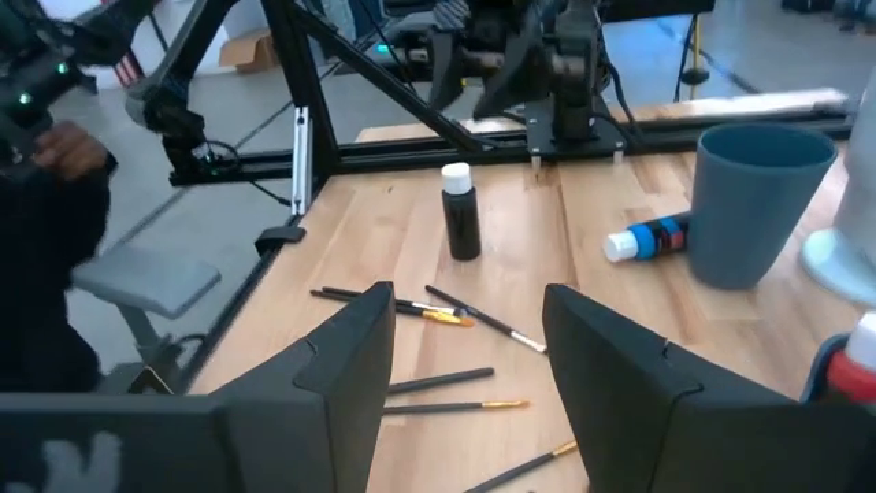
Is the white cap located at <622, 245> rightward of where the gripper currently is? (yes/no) yes
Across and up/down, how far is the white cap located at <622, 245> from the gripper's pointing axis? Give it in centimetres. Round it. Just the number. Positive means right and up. 16, -9
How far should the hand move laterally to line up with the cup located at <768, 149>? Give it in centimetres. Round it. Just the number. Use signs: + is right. 25
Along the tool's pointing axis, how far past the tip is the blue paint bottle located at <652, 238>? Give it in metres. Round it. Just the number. 0.29
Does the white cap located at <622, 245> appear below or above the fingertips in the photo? above
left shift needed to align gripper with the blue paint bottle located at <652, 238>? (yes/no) no
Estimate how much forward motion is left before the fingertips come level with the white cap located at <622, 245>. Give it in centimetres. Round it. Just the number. 29
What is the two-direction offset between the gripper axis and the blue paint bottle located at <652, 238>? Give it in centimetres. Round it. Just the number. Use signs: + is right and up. 19, -8
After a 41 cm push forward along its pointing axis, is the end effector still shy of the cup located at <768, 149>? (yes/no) no
